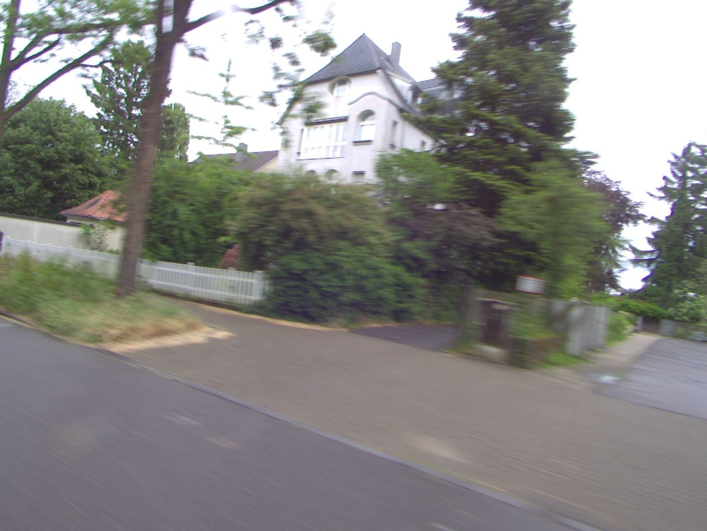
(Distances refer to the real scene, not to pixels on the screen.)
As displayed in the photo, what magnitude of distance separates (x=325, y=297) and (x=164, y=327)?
12.8ft

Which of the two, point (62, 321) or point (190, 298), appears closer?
point (62, 321)

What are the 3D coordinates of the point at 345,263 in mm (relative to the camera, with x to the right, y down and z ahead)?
(-199, -57, 10373)

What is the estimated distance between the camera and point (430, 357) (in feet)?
27.0

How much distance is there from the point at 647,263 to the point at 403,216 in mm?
38242

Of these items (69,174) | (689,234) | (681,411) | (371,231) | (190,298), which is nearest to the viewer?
(681,411)

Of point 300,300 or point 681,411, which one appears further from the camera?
point 300,300

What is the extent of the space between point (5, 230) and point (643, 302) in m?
47.3

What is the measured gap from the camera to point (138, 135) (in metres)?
7.81

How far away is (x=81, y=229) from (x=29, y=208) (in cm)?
1158

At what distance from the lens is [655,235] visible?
135ft

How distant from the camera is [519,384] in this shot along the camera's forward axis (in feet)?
23.1

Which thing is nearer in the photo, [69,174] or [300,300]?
[300,300]

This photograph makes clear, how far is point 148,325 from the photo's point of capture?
24.2 feet

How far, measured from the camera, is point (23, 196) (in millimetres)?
29946

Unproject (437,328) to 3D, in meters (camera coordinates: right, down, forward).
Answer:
(2.38, 1.72, 12.49)

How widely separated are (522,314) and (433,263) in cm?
395

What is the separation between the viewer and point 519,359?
8.51m

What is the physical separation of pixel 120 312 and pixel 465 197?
12.9 meters

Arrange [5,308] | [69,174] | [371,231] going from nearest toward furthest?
[5,308] → [371,231] → [69,174]

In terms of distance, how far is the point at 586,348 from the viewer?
466 inches

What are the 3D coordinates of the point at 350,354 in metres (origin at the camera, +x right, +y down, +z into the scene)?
(-0.06, 1.50, 7.57)

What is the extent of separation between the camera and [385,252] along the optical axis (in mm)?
11761
